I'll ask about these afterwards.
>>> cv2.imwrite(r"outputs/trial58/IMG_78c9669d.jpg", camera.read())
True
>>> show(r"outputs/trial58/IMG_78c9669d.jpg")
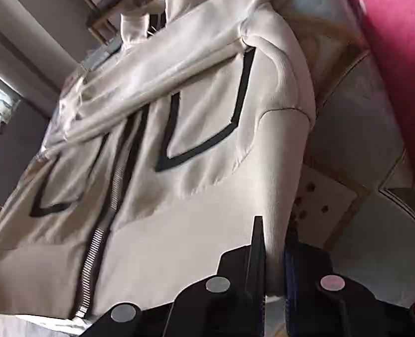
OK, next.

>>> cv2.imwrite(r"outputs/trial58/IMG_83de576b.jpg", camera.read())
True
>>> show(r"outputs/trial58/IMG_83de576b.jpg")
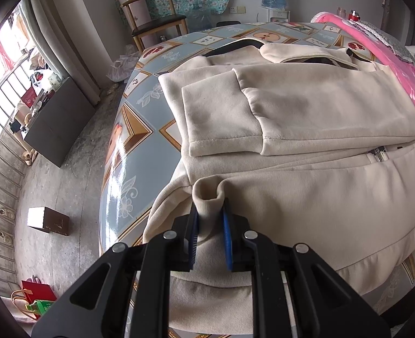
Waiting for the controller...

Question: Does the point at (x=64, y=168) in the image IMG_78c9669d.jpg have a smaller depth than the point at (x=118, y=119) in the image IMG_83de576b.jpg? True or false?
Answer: false

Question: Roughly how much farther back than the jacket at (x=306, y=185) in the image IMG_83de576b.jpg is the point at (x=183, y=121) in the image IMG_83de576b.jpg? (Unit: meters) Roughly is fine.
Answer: 0.05 metres

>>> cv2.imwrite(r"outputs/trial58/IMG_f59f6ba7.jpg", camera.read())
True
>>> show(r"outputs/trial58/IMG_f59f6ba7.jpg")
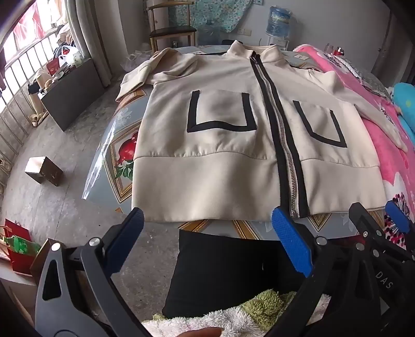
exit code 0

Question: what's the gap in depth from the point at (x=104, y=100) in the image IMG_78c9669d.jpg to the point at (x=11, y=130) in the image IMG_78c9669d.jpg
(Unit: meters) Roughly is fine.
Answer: 0.95 metres

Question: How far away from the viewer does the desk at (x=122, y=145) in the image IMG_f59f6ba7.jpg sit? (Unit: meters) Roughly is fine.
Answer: 0.25 metres

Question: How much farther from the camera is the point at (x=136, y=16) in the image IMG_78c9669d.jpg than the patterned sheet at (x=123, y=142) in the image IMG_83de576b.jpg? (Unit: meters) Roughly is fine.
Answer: 0.35 metres

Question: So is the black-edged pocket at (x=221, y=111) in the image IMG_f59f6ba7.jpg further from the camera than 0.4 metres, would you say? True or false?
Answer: false

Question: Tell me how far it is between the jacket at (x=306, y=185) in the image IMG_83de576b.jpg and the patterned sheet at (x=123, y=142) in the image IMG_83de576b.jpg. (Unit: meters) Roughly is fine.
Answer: 0.21 metres

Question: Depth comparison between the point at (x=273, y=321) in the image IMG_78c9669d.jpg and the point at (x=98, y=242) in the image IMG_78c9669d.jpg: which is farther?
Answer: the point at (x=98, y=242) in the image IMG_78c9669d.jpg

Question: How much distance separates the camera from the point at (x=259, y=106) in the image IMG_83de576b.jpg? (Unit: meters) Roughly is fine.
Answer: 0.16 metres

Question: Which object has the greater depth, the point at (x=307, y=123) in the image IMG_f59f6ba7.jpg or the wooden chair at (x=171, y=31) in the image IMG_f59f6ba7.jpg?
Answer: the wooden chair at (x=171, y=31) in the image IMG_f59f6ba7.jpg

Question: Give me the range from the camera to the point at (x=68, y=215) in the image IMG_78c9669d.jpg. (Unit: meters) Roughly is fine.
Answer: 0.37 metres

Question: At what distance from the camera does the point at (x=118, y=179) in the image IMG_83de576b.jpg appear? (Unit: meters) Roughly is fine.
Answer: 0.18 metres

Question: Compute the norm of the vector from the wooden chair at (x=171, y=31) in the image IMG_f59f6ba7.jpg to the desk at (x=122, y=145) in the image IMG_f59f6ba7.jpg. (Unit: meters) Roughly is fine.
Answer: 1.38 metres

